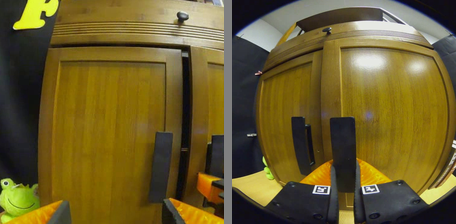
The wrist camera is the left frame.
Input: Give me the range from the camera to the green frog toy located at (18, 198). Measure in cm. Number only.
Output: 47.4
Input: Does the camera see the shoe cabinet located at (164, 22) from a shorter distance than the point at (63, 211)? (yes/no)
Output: No
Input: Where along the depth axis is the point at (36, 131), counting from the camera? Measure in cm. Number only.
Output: 88.7
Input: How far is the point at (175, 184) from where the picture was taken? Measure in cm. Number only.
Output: 34.8
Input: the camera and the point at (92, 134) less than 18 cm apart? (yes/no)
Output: No
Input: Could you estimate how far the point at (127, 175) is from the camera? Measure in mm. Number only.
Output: 367
